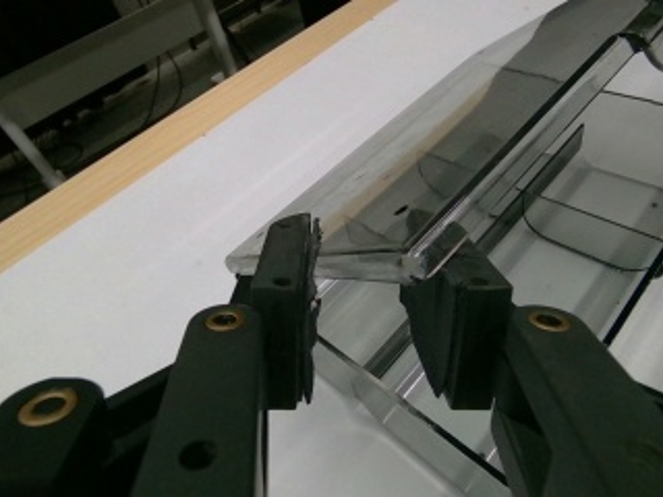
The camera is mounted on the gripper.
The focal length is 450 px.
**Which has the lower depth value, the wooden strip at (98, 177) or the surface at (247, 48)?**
The wooden strip at (98, 177) is closest.

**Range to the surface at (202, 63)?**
Somewhere near 197.8 centimeters.

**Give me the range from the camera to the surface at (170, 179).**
Roughly 31.6 centimeters.

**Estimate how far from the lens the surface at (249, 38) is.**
Around 207.9 centimeters.

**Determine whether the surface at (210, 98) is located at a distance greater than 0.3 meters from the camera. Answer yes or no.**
yes

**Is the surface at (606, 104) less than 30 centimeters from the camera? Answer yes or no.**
yes

